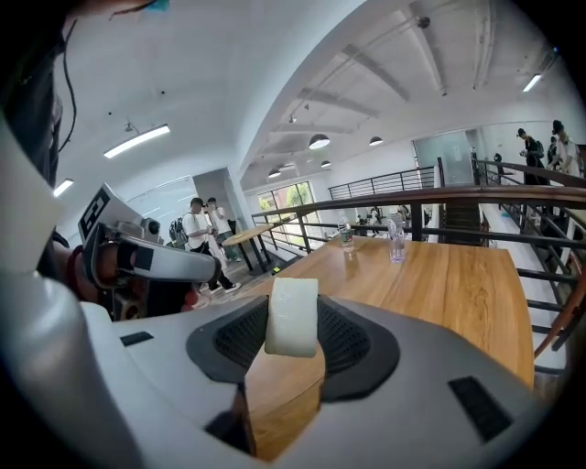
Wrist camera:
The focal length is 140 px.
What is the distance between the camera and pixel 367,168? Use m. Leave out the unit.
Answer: 5.48
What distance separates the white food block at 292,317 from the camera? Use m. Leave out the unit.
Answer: 0.10
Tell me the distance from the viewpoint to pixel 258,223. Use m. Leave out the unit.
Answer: 3.55
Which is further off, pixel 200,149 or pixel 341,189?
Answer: pixel 341,189
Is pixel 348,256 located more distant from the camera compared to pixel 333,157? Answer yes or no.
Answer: No
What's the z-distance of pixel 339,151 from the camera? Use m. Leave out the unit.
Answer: 5.85
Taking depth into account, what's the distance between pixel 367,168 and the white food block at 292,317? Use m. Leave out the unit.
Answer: 6.93
